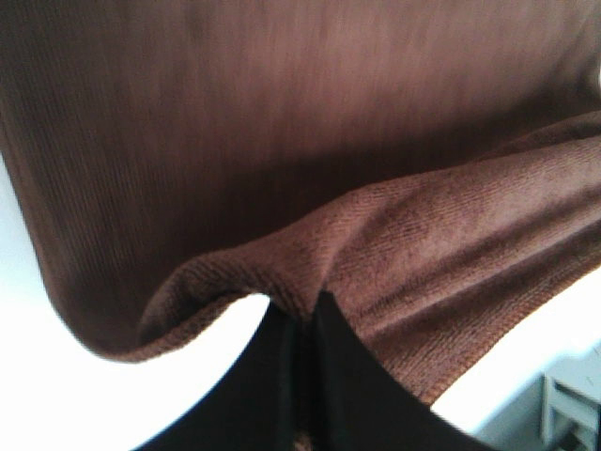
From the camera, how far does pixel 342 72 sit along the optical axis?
0.18 meters

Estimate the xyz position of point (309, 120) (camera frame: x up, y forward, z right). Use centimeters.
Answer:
(3.2, 17.8, 0.4)

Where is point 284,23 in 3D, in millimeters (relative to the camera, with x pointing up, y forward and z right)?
(63, 162, -5)

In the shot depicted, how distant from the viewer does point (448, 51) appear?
21.3 cm

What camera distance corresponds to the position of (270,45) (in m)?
0.16

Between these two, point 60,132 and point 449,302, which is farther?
point 449,302

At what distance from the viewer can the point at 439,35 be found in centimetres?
20.7

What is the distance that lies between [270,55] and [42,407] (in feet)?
0.45

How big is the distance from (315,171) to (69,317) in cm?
10.1

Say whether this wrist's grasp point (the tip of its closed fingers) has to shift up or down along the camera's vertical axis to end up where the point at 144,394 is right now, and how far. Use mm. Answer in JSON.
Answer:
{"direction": "down", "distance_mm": 36}

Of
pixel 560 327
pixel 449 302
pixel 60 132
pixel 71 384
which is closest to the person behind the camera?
pixel 60 132

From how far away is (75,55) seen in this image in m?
0.13

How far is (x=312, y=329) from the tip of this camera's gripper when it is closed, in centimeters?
2.3

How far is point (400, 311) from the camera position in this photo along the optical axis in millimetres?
172

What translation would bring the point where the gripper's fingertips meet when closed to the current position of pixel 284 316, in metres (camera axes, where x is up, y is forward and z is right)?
(0.007, -0.019, -0.003)

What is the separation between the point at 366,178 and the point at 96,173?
0.11 metres

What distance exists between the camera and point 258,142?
0.550ft

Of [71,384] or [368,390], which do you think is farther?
[71,384]

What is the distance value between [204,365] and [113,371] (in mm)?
34

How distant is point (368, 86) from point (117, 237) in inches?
4.44

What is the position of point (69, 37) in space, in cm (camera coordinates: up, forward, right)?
(4.5, 12.6, -6.2)

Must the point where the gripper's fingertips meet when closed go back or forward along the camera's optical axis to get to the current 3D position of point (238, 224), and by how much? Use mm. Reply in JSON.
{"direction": "forward", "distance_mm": 51}

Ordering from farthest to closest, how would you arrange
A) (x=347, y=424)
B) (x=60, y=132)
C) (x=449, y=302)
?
1. (x=449, y=302)
2. (x=60, y=132)
3. (x=347, y=424)

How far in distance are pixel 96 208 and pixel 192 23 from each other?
0.210ft

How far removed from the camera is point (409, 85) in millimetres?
204

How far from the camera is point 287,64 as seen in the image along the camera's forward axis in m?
0.17

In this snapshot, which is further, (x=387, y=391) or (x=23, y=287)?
(x=23, y=287)
